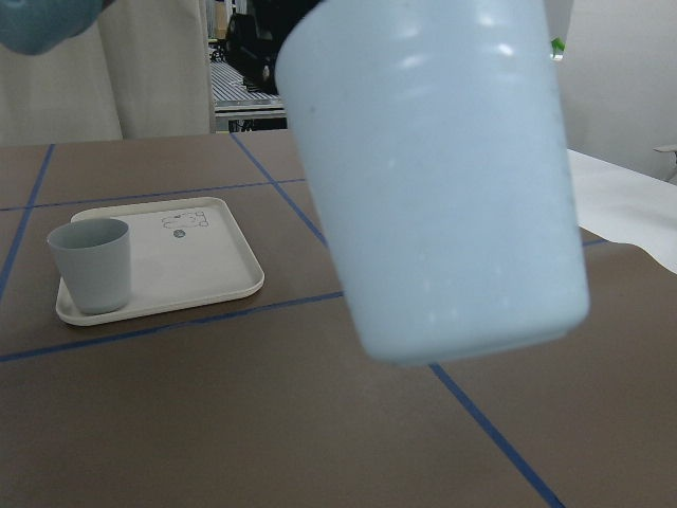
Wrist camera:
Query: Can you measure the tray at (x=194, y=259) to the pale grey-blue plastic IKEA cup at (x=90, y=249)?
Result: Taking depth into account, the tray at (x=194, y=259) and the pale grey-blue plastic IKEA cup at (x=90, y=249) are 16.8 cm apart.
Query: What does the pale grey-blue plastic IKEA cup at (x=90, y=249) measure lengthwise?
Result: The actual length of the pale grey-blue plastic IKEA cup at (x=90, y=249) is close to 10.1 cm.
